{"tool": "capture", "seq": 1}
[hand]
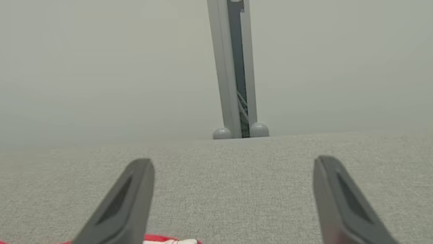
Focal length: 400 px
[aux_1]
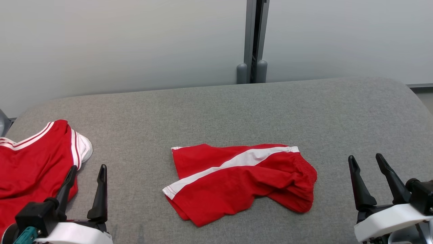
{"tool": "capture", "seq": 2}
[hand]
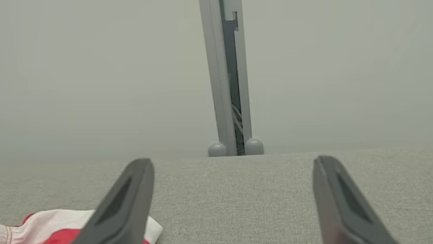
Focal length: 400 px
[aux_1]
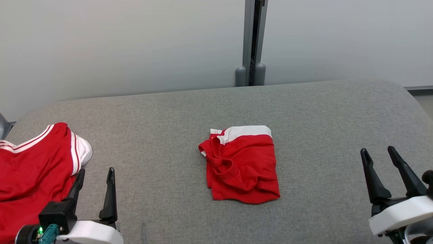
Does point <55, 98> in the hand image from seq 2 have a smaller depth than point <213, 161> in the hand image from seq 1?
no
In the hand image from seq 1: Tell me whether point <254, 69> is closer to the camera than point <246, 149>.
no
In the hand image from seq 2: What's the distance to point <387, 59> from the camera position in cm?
71.7
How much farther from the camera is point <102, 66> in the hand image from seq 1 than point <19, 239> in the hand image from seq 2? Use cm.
43.2
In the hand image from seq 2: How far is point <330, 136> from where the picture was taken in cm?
79.6
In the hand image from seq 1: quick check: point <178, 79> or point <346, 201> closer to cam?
point <346, 201>
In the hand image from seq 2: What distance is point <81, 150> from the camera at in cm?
84.7
